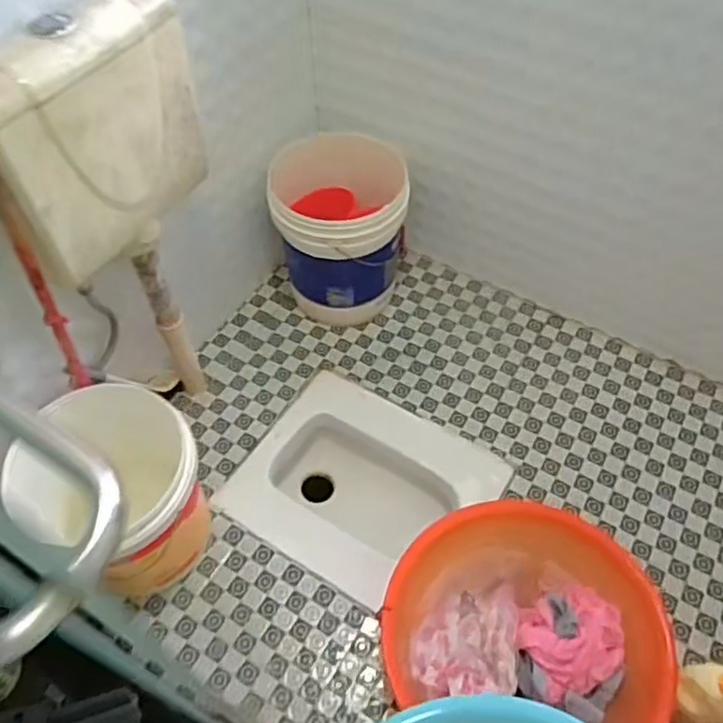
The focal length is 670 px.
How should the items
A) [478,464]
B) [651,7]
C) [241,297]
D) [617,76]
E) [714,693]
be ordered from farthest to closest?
[241,297] > [478,464] > [617,76] > [651,7] > [714,693]

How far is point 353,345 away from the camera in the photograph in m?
1.703

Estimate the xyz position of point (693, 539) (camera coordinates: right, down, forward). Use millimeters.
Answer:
(689, 370, 1388)

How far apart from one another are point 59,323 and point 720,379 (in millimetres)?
1448

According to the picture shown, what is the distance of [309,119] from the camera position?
5.345ft

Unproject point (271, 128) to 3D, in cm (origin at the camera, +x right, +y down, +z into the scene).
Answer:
(-20.8, -53.5, 153.9)

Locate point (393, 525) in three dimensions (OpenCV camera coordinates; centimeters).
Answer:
(7.9, 40.4, 164.6)

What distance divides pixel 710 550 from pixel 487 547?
1.569 feet

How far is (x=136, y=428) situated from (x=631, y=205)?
113.9 centimetres

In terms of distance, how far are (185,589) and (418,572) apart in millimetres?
467

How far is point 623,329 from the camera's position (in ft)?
5.567

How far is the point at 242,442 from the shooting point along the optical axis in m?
1.535

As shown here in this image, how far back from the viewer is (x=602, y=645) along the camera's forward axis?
118.4 centimetres

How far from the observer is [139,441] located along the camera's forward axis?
1125mm

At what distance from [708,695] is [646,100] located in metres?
1.061

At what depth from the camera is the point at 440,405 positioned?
62.30 inches

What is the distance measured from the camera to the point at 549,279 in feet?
5.723

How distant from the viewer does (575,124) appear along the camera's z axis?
4.686 ft

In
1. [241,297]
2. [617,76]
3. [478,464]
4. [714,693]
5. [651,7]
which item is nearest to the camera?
[714,693]

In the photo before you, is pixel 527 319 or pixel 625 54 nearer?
pixel 625 54

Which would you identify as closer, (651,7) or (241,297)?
(651,7)

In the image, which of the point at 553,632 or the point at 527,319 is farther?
the point at 527,319

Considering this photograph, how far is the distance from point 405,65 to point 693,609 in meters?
1.283
